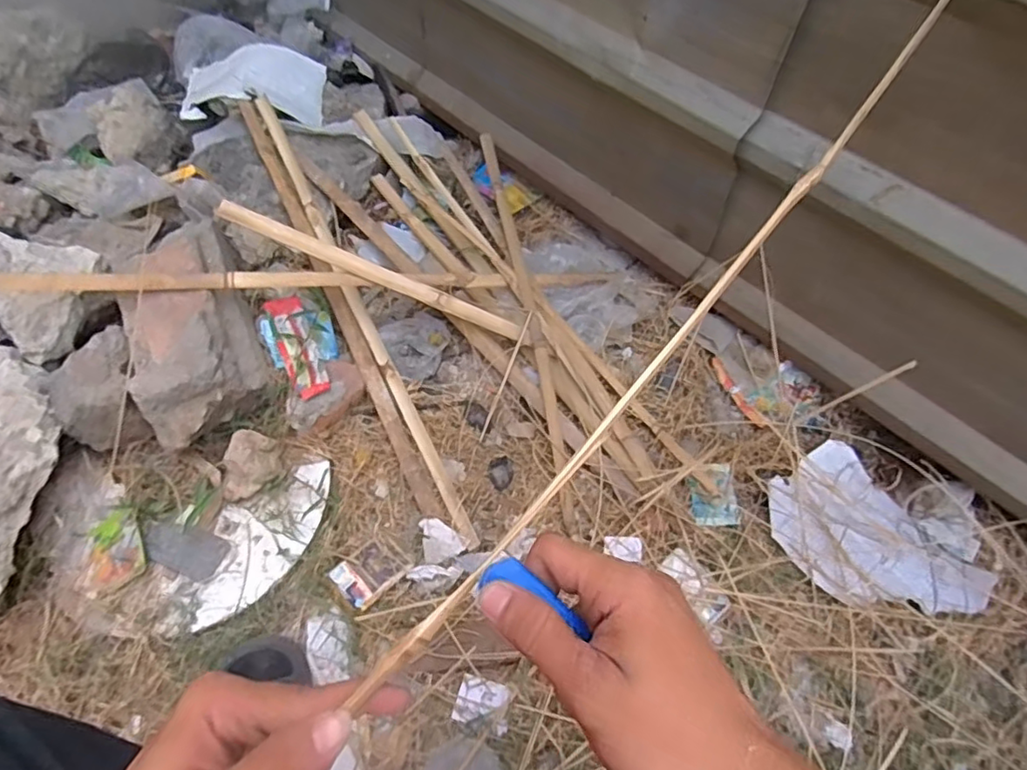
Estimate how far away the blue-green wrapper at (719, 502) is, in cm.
88.4
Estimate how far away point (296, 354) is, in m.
0.934
